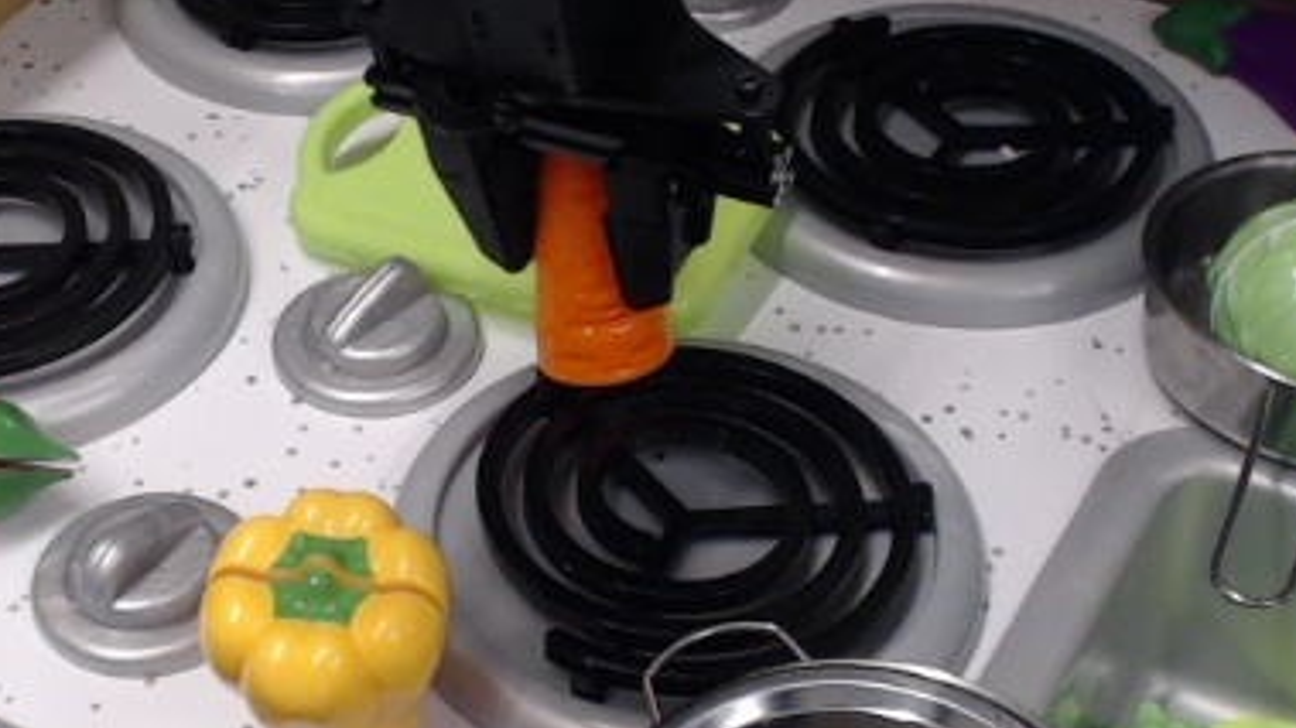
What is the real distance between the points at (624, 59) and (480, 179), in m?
0.051
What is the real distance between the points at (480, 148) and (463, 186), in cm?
1.0
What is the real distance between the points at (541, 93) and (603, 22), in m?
0.019
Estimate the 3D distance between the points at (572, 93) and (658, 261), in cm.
4.5
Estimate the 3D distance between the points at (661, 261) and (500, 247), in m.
0.048
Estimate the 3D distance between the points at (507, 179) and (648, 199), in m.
0.051
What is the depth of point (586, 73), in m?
0.421
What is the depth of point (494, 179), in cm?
46.9
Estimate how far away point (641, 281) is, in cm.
46.0
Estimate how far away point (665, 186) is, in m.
0.430
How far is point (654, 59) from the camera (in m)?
0.426
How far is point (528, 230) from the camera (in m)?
0.491
